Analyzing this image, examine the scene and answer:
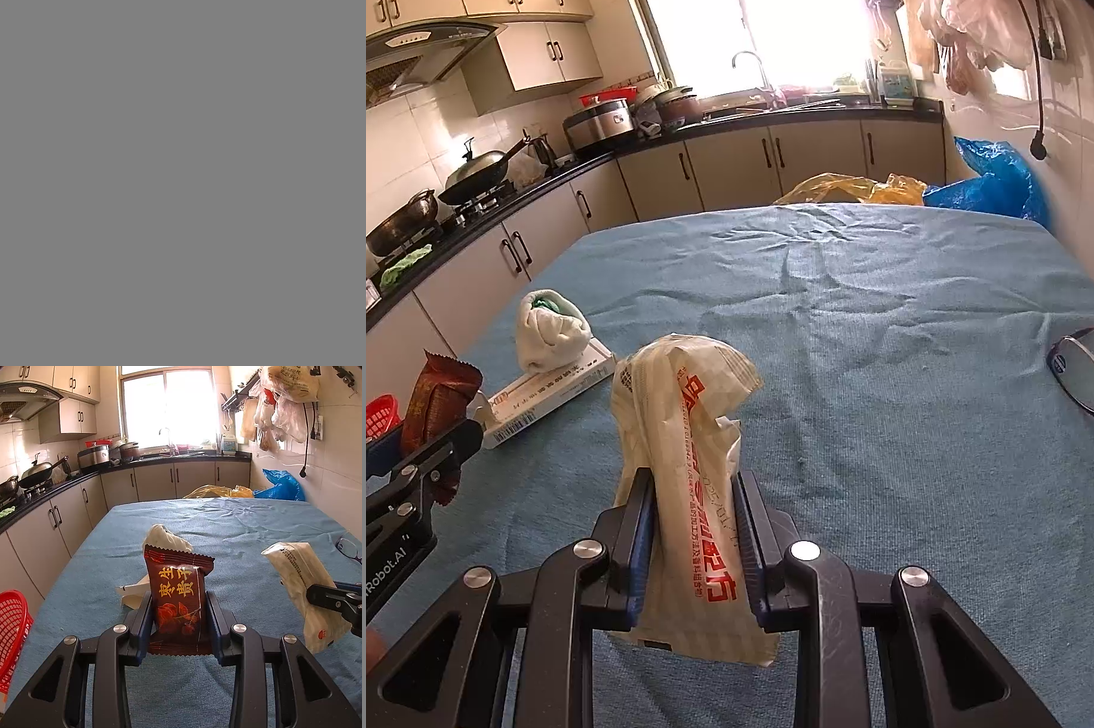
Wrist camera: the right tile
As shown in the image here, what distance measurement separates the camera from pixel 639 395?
0.12 meters

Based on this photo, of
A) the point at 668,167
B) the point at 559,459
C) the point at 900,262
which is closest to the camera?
the point at 559,459

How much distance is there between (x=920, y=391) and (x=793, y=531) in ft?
0.47

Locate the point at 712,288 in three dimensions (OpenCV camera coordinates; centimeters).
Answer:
(-1.5, -6.7, 32.1)

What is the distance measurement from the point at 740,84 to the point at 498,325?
194.7cm

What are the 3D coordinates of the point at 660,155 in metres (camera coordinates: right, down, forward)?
(-0.283, -0.933, 1.420)

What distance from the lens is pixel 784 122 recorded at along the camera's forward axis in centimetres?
120.9

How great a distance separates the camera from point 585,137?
138.9cm

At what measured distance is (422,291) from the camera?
71.1 centimetres

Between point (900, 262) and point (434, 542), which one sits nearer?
point (434, 542)

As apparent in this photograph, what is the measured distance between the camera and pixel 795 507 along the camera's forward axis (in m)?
0.16

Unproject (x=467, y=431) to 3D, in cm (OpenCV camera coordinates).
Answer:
(-12.5, 3.1, 14.1)

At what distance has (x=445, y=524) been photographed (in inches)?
6.64

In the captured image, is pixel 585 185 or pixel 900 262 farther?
pixel 585 185

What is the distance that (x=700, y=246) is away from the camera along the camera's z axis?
40.1 cm

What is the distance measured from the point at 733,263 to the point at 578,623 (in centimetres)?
33.5

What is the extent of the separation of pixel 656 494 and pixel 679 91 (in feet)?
6.55

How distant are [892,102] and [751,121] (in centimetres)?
73.8

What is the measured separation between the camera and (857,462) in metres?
0.17

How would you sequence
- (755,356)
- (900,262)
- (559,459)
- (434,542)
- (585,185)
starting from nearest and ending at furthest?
(434,542) → (559,459) → (755,356) → (900,262) → (585,185)

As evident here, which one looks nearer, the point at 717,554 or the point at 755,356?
the point at 717,554

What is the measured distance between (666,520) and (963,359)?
207 mm

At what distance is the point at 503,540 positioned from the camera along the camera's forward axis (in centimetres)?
15.9
